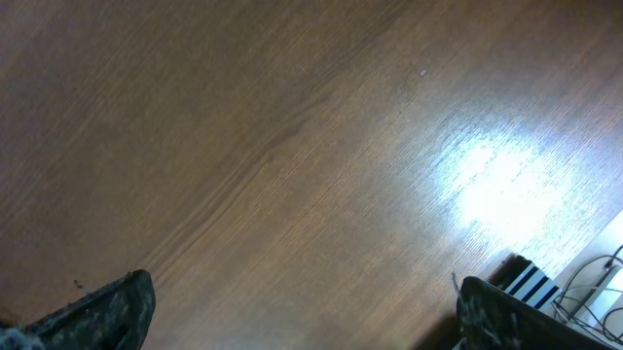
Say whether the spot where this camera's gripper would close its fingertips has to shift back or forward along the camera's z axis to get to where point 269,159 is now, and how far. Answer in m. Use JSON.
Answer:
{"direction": "forward", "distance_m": 0.275}

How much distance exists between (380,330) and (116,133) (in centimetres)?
40.0

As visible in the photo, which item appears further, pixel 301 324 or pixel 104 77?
pixel 301 324

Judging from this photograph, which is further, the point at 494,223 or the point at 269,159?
the point at 494,223

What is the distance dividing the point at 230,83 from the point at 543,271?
1.528ft

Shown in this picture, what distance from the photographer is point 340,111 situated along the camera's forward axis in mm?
369

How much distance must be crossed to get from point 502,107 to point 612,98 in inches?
5.69

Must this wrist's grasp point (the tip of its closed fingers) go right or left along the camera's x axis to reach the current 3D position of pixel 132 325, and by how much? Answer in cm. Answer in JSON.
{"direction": "left", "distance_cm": 4.6}

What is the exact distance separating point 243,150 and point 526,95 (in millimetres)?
349

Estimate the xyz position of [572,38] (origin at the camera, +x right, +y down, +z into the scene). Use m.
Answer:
(0.320, -0.164, 0.379)

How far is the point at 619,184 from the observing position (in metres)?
0.407

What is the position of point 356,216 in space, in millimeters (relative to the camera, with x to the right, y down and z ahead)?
(59, 52, 386)

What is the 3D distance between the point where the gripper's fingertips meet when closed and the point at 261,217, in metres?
0.288

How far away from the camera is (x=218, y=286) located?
0.384 m

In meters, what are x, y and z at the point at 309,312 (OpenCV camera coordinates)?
(0.000, 0.175, 0.396)

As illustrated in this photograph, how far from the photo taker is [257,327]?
0.394 meters

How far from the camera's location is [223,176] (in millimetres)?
368

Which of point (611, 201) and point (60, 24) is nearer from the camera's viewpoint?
point (60, 24)

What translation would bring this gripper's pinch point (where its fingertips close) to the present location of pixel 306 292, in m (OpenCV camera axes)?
(-0.003, 0.113, 0.298)

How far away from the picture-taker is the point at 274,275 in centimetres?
38.7

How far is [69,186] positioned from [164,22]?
21.4 cm

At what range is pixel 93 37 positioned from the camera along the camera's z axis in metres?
0.340

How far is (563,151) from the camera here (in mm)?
396

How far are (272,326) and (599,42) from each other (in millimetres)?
533

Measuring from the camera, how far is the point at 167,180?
36.4 centimetres
